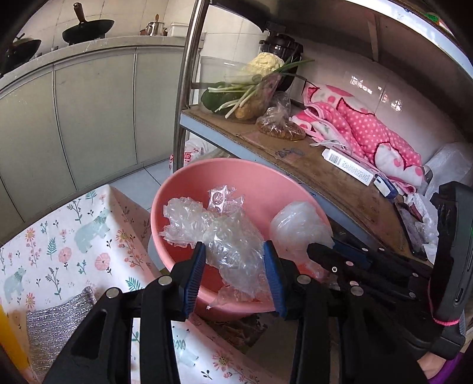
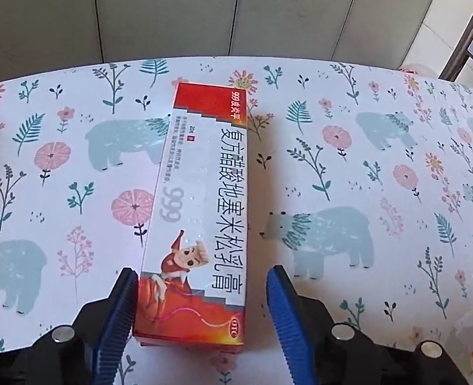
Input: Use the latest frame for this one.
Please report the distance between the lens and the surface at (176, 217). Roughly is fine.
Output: The surface at (176, 217) sits about 122 mm away.
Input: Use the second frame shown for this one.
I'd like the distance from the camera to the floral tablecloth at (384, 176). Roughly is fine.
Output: About 192 mm.
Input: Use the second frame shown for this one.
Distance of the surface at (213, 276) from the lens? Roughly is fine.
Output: About 111 mm from the camera.
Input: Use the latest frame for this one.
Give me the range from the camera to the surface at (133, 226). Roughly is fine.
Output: I'd estimate 143 mm.
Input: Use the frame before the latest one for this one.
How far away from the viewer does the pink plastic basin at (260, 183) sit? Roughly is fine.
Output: Depth: 302 mm.
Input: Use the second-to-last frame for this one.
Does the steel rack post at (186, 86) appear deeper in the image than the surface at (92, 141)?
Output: No
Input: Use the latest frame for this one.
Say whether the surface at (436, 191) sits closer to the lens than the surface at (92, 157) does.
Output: No
